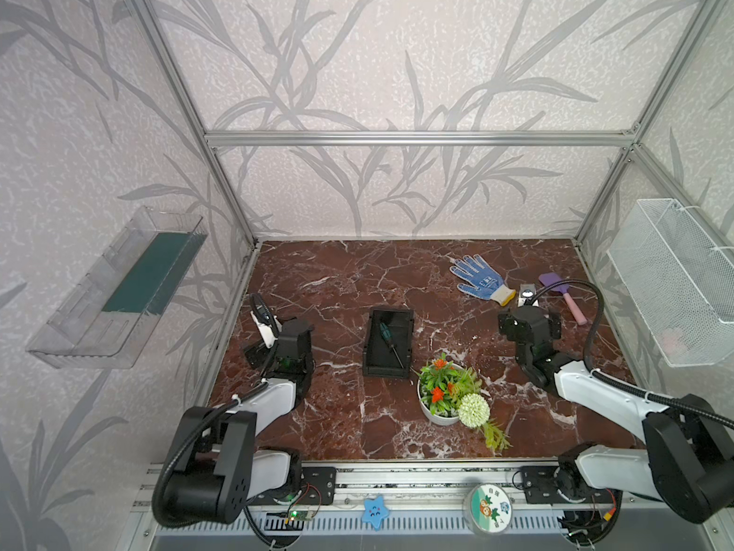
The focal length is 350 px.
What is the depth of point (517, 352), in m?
0.717
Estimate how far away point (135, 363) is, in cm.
58.8
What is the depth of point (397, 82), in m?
0.873
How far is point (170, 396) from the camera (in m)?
0.853
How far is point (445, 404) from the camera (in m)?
0.718
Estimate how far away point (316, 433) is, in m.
0.827
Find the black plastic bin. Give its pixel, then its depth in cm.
(388, 350), 96.0 cm
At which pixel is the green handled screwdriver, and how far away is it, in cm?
(383, 329), 97.8 cm
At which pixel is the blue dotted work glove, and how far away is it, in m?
(485, 284), 1.107 m
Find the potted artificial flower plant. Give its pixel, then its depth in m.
(451, 392), 0.701 m
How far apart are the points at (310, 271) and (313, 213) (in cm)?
20.6
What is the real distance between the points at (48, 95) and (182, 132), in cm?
35.0
